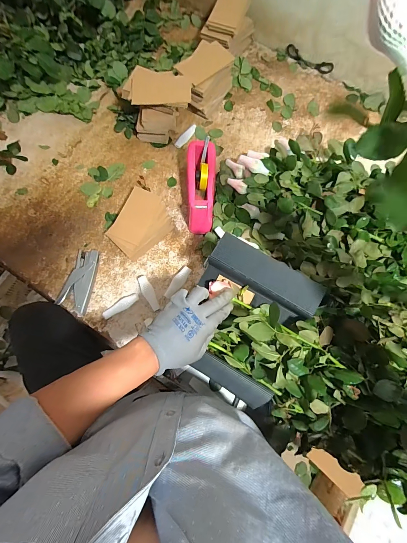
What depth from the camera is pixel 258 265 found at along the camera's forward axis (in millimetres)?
474

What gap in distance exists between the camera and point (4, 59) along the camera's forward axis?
0.684m

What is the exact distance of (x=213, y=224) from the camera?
661 millimetres

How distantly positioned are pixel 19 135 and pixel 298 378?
36.74 inches

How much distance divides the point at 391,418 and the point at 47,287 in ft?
2.353

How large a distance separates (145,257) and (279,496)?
0.526m

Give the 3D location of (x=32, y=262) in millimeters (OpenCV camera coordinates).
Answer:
(-420, -21, 635)

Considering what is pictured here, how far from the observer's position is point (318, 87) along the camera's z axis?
79.2cm

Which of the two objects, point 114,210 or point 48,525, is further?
point 114,210

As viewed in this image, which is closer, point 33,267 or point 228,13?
point 33,267

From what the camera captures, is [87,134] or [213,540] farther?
[87,134]

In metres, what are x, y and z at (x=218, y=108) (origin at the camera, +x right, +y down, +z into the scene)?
(0.045, -0.483, 0.769)

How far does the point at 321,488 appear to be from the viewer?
3.690 ft

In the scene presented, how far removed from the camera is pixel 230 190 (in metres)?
0.682

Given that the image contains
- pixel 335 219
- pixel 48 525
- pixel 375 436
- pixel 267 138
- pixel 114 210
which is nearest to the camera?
pixel 48 525

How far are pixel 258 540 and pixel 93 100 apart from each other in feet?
3.232

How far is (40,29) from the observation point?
29.55 inches

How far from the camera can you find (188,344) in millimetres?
388

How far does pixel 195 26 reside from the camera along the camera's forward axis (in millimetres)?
854

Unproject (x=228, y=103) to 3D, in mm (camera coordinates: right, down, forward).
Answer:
(74, -505, 776)

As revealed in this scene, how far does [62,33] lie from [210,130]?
0.476m

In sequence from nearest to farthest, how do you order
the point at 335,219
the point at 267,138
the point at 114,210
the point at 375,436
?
the point at 375,436
the point at 335,219
the point at 114,210
the point at 267,138

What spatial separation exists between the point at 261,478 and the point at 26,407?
274mm
